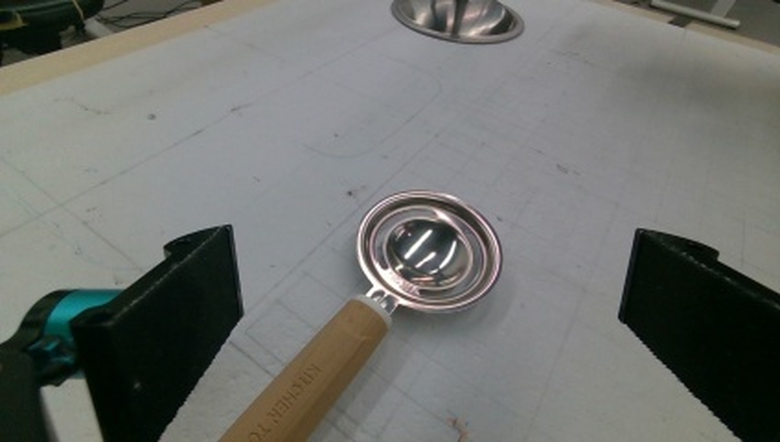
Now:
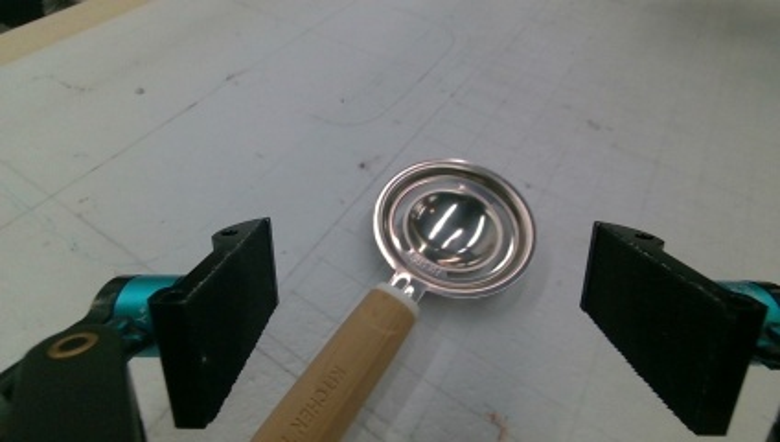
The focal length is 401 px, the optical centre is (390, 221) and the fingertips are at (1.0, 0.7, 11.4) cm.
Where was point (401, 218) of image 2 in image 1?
[382, 240]
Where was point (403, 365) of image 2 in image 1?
[374, 372]
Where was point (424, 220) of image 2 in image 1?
[401, 242]
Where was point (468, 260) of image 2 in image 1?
[439, 280]
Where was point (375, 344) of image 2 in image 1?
[349, 347]
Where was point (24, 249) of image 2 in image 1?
[31, 250]
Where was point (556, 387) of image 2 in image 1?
[514, 398]
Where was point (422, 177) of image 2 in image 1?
[402, 205]
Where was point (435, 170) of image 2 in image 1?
[415, 199]
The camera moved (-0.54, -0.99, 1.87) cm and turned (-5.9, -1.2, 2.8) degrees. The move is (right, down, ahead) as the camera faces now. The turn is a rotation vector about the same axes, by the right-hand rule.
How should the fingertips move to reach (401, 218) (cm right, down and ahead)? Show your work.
Same point in image 1: (382, 240)
Lens distortion: small
With the camera's turn undone = (382, 240) rotated by (5.9, 1.2, -2.8) degrees = (390, 199)
Shift in y = 199 - 218 = -19 px
Pixels from centre = 199 - 221 = -22 px
Depth = (focal length * move down - pixels from centre * move ahead) / shift = (401 * (-0.99) - (-22) * 1.87) / (-19) = (-396.99 - (-41.14)) / (-19) = -355.85 / (-19) = 18.7 cm
Right of the camera = (x - centre x) * depth / focal length = (401 - 390) * 18.7 / 401 = 0.5 cm
Down from the camera = (y - centre y) * depth / focal length = (218 - 221) * 18.7 / 401 = -0.1 cm
Offset = (right, down, depth) - fingertips = (0.5, -0.1, 18.7) - (1.0, 0.7, 11.4) = (-0.5, -0.8, 7.3) cm
Between the fingers? no
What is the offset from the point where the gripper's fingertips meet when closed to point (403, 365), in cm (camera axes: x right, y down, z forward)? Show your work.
Same point in image 1: (374, 372)
Lens distortion: small
With the camera's turn undone = (374, 372) rotated by (5.9, 1.2, -2.8) degrees = (389, 327)
Shift in y = 327 - 365 = -38 px
Pixels from centre = 327 - 221 = 106 px
Depth = (focal length * move down - pixels from centre * move ahead) / shift = (401 * (-0.99) - 106 * 1.87) / (-38) = (-396.99 - 198.22) / (-38) = -595.21 / (-38) = 15.7 cm
Right of the camera = (x - centre x) * depth / focal length = (403 - 390) * 15.7 / 401 = 0.5 cm
Down from the camera = (y - centre y) * depth / focal length = (365 - 221) * 15.7 / 401 = 5.6 cm
Offset = (right, down, depth) - fingertips = (0.5, 5.6, 15.7) - (1.0, 0.7, 11.4) = (-0.5, 4.9, 4.3) cm
Between the fingers? no
